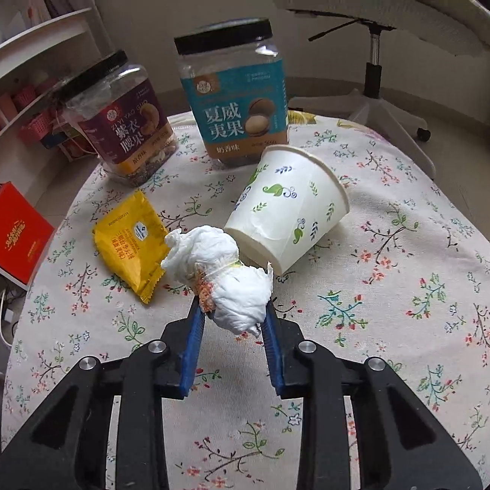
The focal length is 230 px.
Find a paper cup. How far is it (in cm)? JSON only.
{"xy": [293, 199], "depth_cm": 15.0}
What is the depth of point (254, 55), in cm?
14.7
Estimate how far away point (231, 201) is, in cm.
22.6
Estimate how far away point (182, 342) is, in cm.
8.2
